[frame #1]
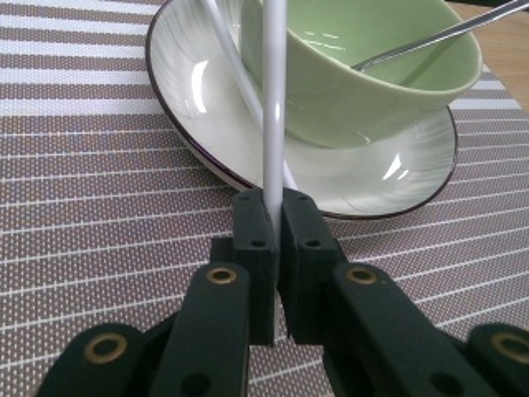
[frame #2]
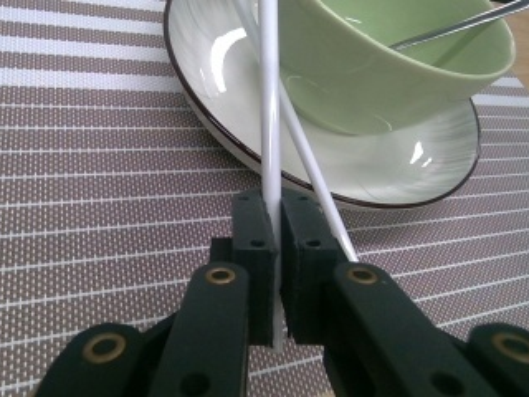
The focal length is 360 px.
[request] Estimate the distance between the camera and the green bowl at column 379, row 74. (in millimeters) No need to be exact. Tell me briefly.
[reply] 141 mm.
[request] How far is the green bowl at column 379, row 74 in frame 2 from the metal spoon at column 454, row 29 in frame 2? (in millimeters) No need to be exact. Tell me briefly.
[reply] Approximately 82 mm.
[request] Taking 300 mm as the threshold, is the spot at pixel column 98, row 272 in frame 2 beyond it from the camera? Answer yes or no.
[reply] no
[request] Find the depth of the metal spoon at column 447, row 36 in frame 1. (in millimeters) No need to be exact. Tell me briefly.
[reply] Depth: 194 mm.
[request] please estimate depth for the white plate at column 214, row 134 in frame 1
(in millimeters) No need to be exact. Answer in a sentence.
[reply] It's about 189 mm away.
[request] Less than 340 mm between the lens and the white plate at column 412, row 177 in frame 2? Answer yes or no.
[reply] yes
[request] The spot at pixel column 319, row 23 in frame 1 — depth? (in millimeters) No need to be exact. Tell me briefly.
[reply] 223 mm from the camera.
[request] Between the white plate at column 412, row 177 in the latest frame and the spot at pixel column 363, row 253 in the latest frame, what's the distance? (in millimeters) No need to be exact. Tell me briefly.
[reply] 53 mm
